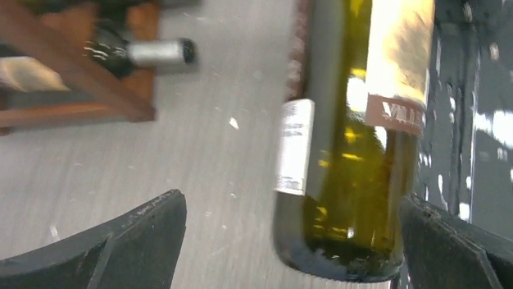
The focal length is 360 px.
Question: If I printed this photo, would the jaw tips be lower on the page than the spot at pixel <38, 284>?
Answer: No.

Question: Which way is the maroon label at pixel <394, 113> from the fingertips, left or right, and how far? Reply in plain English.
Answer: The arm's lateral step to align the jaws with the maroon label at pixel <394, 113> is 4.7 centimetres right.

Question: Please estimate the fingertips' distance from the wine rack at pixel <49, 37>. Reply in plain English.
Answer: The straight-line distance between the gripper tips and the wine rack is 25.2 centimetres.

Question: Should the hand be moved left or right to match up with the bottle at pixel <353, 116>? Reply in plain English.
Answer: To center on the bottle at pixel <353, 116>, the arm must translate right.

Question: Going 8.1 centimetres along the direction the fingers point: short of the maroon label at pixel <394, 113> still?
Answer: No.

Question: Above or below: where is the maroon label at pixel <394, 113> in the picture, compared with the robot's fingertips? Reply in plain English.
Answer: The maroon label at pixel <394, 113> appears above the robot's fingertips in the picture.

